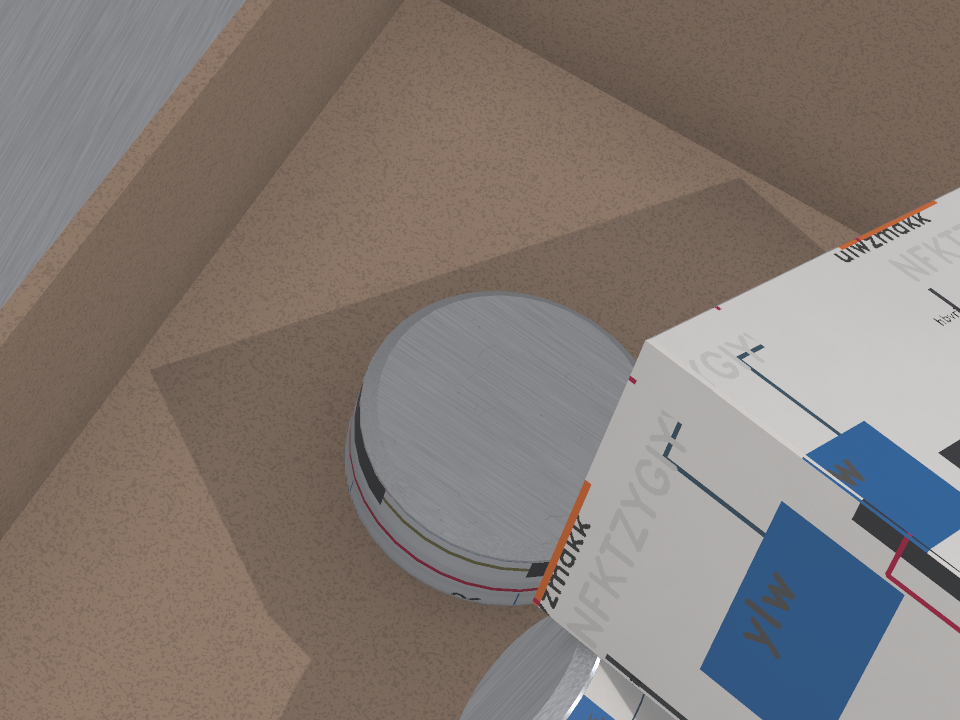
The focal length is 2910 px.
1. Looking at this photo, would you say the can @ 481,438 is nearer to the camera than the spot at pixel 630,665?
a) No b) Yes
a
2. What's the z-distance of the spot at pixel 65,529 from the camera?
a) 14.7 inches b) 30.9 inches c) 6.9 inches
b
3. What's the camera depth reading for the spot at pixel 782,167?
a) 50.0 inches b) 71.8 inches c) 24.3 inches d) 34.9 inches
d
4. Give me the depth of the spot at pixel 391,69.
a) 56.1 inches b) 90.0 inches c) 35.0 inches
c
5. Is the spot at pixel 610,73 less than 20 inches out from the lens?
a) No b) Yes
a
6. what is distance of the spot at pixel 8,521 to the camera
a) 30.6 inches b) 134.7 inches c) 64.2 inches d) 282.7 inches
a
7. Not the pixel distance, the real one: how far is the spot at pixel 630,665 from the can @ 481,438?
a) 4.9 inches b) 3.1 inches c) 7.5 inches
a
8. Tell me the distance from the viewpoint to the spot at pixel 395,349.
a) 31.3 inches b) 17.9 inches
a
